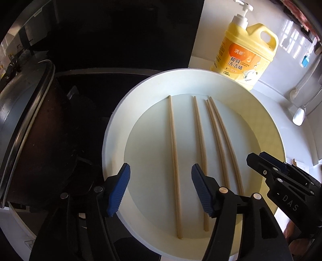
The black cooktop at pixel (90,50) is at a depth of 9.1 inches.
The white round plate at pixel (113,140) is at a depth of 5.3 inches.
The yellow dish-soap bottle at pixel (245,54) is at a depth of 7.0 inches.
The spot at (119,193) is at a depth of 3.3 inches.
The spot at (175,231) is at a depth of 5.1 inches.
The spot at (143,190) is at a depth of 6.0 inches.
